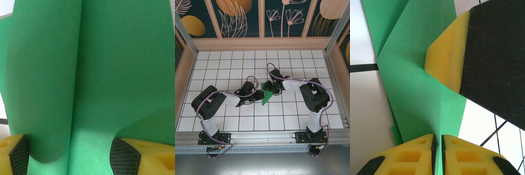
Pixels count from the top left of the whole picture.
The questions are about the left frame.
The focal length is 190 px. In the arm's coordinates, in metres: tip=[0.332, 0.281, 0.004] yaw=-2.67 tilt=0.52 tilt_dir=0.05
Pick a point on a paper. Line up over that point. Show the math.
Paper: at (129, 50)
Where the gripper would land: (76, 141)
Error right in the picture: about 0.023 m
Error up in the picture: about 0.045 m
Picture right, in the arm's axes = (cos(yaw), sin(yaw)) = (cos(-2.67), sin(-2.67)) = (-0.891, -0.454)
Picture up, in the arm's axes = (-sin(yaw), cos(yaw)) = (0.454, -0.891)
Move = error right * picture right + error up * picture up = 0.023 * (-0.891, -0.454) + 0.045 * (0.454, -0.891) = (0.000, -0.051) m
Goal = tip + move = (0.332, 0.281) + (0.000, -0.051) = (0.332, 0.230) m
Length of the move = sqrt(0.000^2 + (-0.051)^2) = 0.051 m
Lined up before the move (within 0.02 m)? 0.051 >= 0.02, so no
